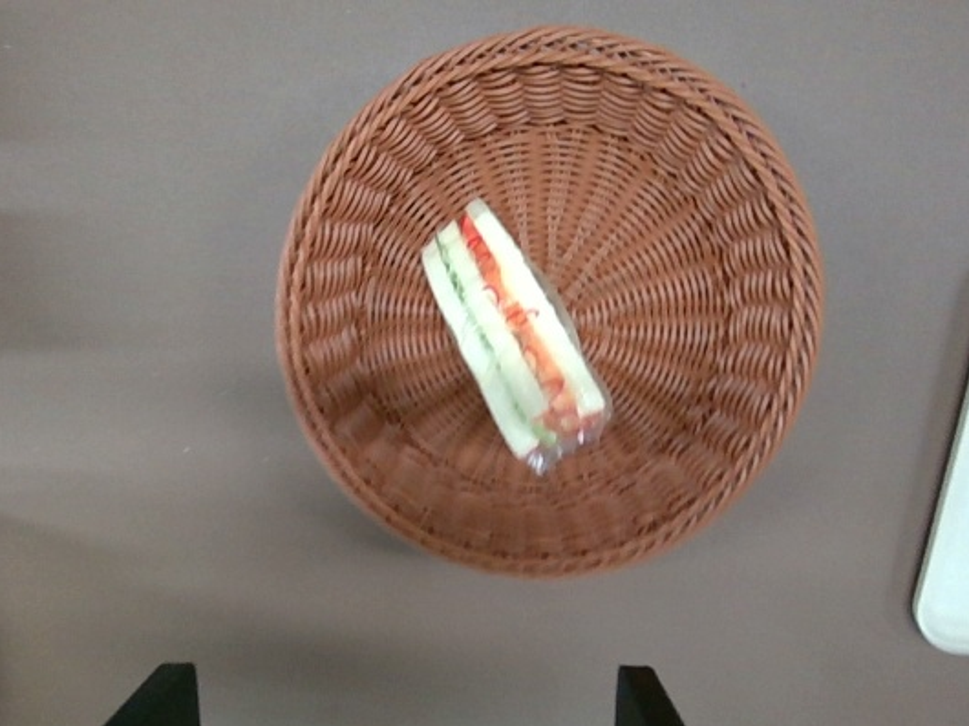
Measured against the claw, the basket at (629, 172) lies right.
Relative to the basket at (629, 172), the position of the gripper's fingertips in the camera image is lower.
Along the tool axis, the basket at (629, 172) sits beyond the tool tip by 267 mm.
